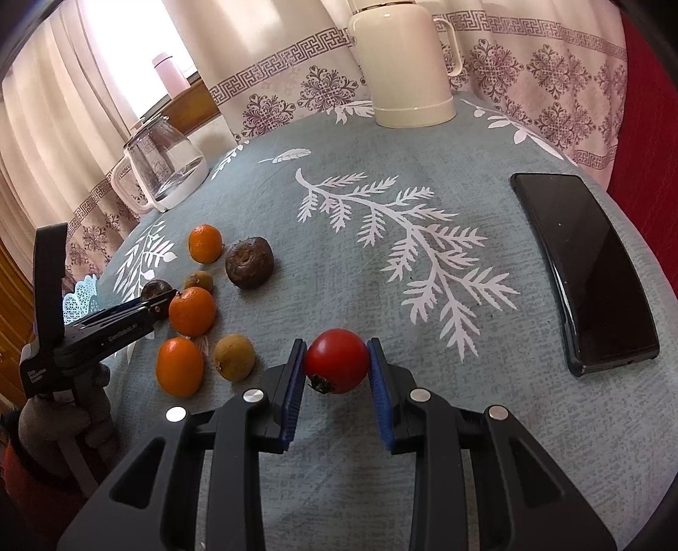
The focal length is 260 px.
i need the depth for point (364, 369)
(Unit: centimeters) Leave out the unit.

10.8

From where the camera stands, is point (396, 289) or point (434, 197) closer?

point (396, 289)

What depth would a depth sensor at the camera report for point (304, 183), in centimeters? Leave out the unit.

27.0

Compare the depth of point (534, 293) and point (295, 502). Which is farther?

point (534, 293)

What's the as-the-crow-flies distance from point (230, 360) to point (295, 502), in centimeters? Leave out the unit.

8.6

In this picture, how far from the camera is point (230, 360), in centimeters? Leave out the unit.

13.6

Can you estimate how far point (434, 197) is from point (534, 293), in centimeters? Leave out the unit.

10.9

